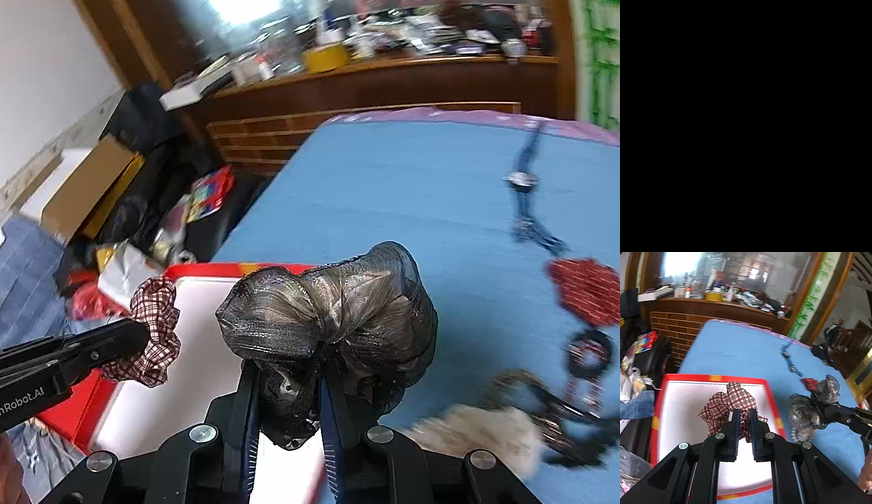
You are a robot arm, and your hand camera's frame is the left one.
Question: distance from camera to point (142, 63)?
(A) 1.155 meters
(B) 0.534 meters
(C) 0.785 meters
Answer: A

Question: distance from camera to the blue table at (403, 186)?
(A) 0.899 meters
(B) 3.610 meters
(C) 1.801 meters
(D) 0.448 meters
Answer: D

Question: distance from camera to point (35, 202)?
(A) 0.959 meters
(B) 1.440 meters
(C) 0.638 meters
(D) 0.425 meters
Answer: A

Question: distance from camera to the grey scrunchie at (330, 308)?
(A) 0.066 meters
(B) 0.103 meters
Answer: B

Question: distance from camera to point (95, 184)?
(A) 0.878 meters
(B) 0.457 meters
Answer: A

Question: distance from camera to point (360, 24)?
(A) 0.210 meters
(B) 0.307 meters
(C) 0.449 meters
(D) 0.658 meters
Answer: D

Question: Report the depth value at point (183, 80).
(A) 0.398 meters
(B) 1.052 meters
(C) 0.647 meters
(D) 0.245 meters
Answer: B

